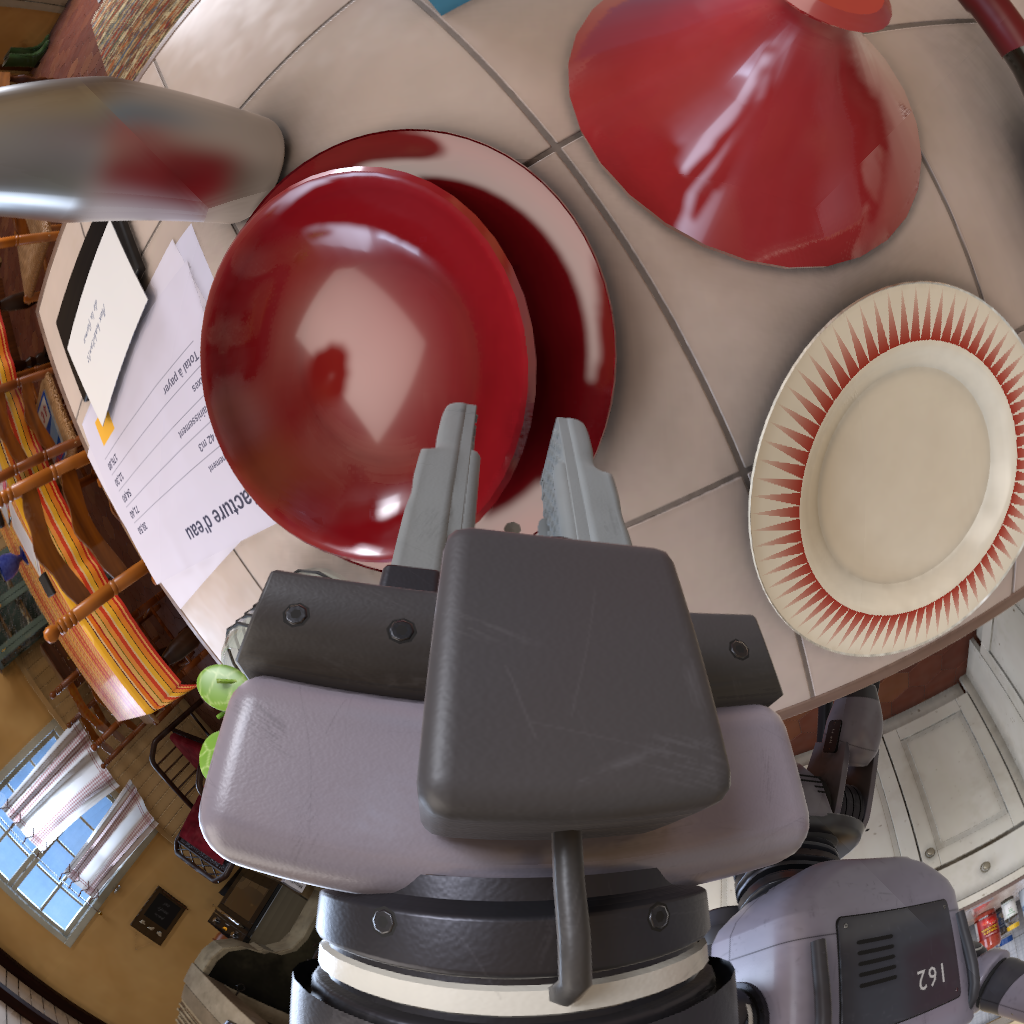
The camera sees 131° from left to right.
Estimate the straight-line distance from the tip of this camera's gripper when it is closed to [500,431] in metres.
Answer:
0.025

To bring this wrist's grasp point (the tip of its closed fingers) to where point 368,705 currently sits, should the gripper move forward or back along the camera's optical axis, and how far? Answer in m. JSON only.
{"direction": "back", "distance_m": 0.099}

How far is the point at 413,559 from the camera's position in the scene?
3.59 inches

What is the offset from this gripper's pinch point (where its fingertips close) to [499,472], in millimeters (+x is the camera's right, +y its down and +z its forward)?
(-4, 9, 12)

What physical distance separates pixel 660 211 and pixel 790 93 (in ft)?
0.255

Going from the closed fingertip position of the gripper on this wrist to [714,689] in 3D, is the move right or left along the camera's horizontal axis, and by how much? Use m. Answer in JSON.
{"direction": "right", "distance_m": 0.035}

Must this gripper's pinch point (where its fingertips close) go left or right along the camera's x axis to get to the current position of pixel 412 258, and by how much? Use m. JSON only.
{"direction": "left", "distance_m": 0.045}

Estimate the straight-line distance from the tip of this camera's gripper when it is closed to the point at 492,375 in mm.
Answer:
44

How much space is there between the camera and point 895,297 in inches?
4.90

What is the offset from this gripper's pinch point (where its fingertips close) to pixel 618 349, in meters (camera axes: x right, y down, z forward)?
(0.048, -0.048, 0.031)

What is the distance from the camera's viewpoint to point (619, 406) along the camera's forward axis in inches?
7.80

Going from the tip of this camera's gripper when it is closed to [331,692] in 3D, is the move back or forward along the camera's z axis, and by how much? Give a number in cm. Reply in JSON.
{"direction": "back", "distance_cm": 9.8}

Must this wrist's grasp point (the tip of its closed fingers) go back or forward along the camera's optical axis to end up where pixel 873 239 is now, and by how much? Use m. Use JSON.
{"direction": "back", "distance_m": 0.033}

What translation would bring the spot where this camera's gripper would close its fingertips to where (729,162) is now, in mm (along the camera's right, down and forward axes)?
(79, -103, -42)

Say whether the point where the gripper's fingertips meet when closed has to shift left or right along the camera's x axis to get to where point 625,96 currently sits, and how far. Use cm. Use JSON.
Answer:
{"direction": "right", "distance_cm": 4.4}

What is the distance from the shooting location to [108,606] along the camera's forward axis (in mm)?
1114

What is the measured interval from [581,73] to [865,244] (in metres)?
0.142

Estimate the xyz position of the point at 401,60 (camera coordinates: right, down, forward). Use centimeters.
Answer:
(-5.7, -23.3, 14.2)

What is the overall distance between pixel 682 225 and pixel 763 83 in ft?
0.241

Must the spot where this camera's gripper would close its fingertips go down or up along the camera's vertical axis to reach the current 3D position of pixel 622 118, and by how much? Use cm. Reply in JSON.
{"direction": "up", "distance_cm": 13.2}
